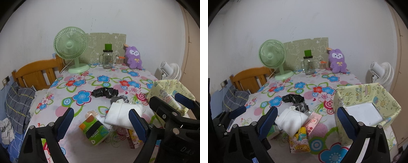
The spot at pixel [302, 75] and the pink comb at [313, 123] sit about 43 cm from each other.
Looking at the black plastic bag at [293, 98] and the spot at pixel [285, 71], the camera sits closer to the black plastic bag at [293, 98].
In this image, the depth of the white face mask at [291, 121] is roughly 18 cm.
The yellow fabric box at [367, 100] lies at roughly 24 cm from the camera.
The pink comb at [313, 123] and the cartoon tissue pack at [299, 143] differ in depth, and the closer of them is the cartoon tissue pack.
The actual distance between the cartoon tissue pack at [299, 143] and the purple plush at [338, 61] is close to 56 cm.
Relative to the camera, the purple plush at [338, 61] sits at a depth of 53 cm.
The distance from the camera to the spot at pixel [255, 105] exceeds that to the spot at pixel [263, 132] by 28 cm.
